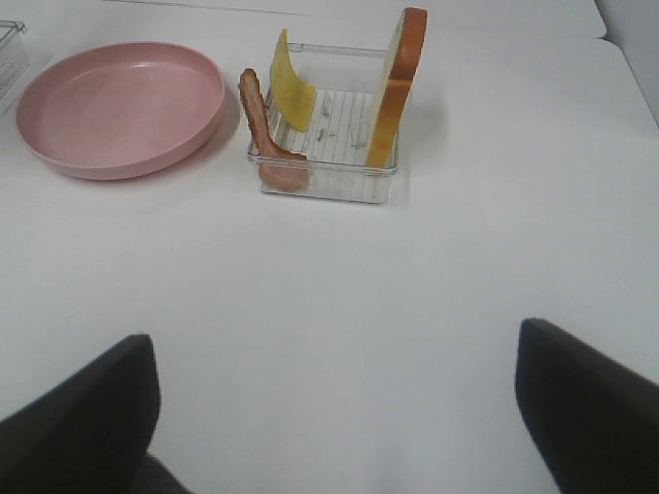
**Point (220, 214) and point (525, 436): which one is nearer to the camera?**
point (525, 436)

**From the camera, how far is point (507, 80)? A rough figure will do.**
0.60m

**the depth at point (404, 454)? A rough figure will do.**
0.34m

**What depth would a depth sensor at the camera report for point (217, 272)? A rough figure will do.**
0.43m

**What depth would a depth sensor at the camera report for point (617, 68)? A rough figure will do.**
0.62m

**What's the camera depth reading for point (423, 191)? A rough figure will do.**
0.49m

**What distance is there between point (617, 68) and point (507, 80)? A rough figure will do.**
0.14m

